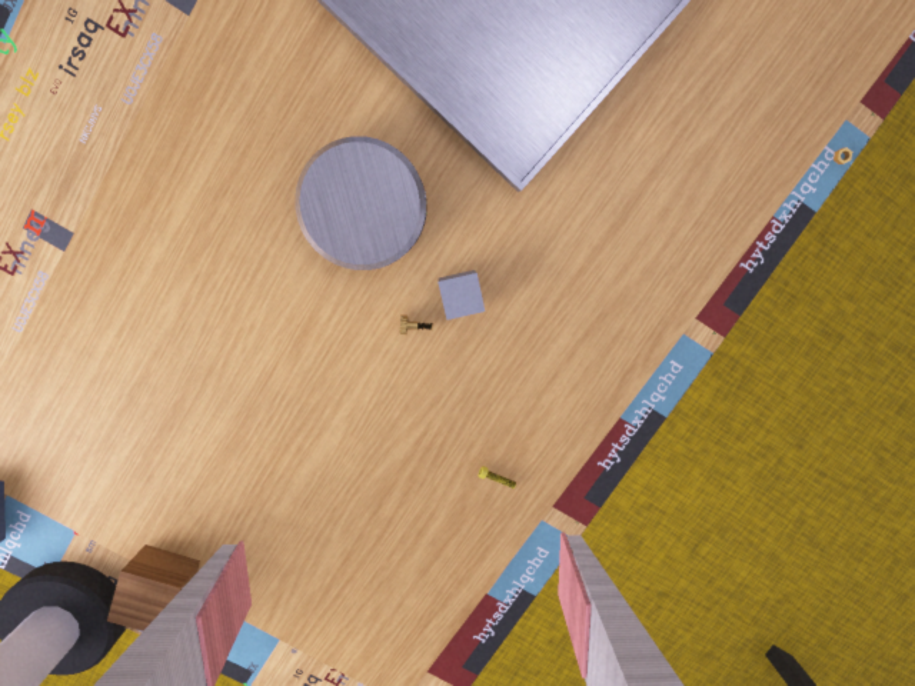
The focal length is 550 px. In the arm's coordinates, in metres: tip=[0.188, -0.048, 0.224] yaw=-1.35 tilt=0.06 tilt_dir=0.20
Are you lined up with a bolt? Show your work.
Bolt: pixel (412, 325)
Going straight down, the gripper lands at: (430, 330)
Gap right in the picture ≈ -0.013 m
Gap up in the picture ≈ 0.006 m
Picture right, in the arm's axes = (cos(yaw), sin(yaw)) = (cos(-1.35), sin(-1.35)) = (0.219, -0.976)
Picture up, in the arm's axes = (-sin(yaw), cos(yaw)) = (0.976, 0.219)
Move = gap right · picture right + gap up · picture up = -0.013 · (0.219, -0.976) + 0.006 · (0.976, 0.219) = (0.003, 0.014) m
Target = tip + move = (0.188, -0.048) + (0.003, 0.014) = (0.191, -0.034) m
Distance to move = √(0.003² + 0.014²) = 0.014 m
Lined up (within 0.02 m)? 0.014 < 0.02, so yes
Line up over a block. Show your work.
Block: pixel (461, 295)
Going straight down, the gripper lands at: (430, 330)
Gap right in the picture ≈ 0.022 m
Gap up in the picture ≈ 0.029 m
Picture right, in the arm's axes = (cos(yaw), sin(yaw)) = (cos(-1.35), sin(-1.35)) = (0.219, -0.976)
Picture up, in the arm's axes = (-sin(yaw), cos(yaw)) = (0.976, 0.219)
Move = gap right · picture right + gap up · picture up = 0.022 · (0.219, -0.976) + 0.029 · (0.976, 0.219) = (0.033, -0.015) m
Target = tip + move = (0.188, -0.048) + (0.033, -0.015) = (0.221, -0.063) m
Distance to move = √(0.033² + (-0.015)²) = 0.036 m
Lined up already (within 0.02 m)? 0.036 ≥ 0.02, so no
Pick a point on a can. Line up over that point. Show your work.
Can: pixel (360, 203)
Going straight down, the gripper lands at: (430, 330)
Gap right in the picture ≈ -0.042 m
Gap up in the picture ≈ 0.090 m
Picture right, in the arm's axes = (cos(yaw), sin(yaw)) = (cos(-1.35), sin(-1.35)) = (0.219, -0.976)
Picture up, in the arm's axes = (-sin(yaw), cos(yaw)) = (0.976, 0.219)
Move = gap right · picture right + gap up · picture up = -0.042 · (0.219, -0.976) + 0.090 · (0.976, 0.219) = (0.079, 0.061) m
Target = tip + move = (0.188, -0.048) + (0.079, 0.061) = (0.267, 0.013) m
Distance to move = √(0.079² + 0.061²) = 0.100 m
Lined up already (within 0.02 m)? 0.100 ≥ 0.02, so no
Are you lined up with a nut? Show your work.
Nut: pixel (847, 156)
Going straight down, the gripper lands at: (430, 330)
Gap right in the picture ≈ 0.297 m
Gap up in the picture ≈ 0.120 m
Picture right, in the arm's axes = (cos(yaw), sin(yaw)) = (cos(-1.35), sin(-1.35)) = (0.219, -0.976)
Picture up, in the arm's axes = (-sin(yaw), cos(yaw)) = (0.976, 0.219)
Move = gap right · picture right + gap up · picture up = 0.297 · (0.219, -0.976) + 0.120 · (0.976, 0.219) = (0.182, -0.264) m
Target = tip + move = (0.188, -0.048) + (0.182, -0.264) = (0.370, -0.312) m
Distance to move = √(0.182² + (-0.264)²) = 0.321 m
Lined up (within 0.02 m)? 0.321 ≥ 0.02, so no
